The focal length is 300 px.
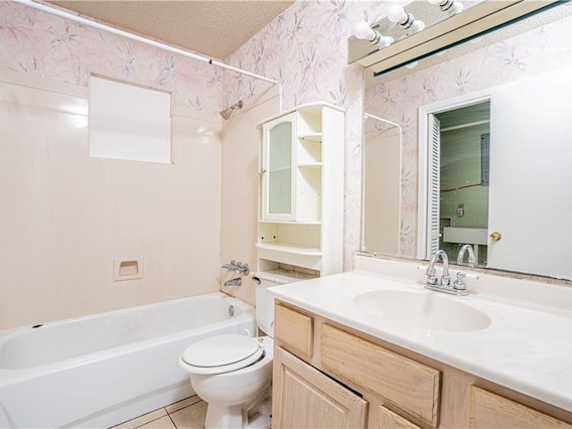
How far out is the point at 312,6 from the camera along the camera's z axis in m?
1.73

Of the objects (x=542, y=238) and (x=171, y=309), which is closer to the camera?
(x=542, y=238)

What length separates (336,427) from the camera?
92cm

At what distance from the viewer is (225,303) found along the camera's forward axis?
2.38 metres

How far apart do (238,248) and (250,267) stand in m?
0.22

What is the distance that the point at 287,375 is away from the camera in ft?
3.68

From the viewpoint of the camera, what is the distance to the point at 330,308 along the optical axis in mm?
958

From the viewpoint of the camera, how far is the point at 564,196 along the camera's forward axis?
92 cm

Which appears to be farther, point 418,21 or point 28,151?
point 28,151

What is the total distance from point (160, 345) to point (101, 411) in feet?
1.23

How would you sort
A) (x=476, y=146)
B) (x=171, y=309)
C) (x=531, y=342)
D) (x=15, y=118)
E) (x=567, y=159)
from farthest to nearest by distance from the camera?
(x=171, y=309) > (x=15, y=118) > (x=476, y=146) > (x=567, y=159) > (x=531, y=342)

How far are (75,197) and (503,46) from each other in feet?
8.00

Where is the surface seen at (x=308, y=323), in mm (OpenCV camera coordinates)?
(79, 377, 1031)

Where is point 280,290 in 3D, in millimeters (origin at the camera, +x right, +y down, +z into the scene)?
(-20, 297, 1169)

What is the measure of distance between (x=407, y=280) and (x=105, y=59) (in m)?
2.41

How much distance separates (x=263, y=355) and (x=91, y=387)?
825 mm

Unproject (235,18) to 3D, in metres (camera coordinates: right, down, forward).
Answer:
(-0.34, -1.32, 2.03)

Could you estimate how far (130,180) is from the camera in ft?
7.27

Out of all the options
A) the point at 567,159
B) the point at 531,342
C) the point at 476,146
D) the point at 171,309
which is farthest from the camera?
the point at 171,309

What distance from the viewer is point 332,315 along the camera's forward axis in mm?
928

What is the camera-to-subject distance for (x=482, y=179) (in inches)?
43.1

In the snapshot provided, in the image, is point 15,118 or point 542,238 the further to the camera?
point 15,118

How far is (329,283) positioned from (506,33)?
3.73 ft
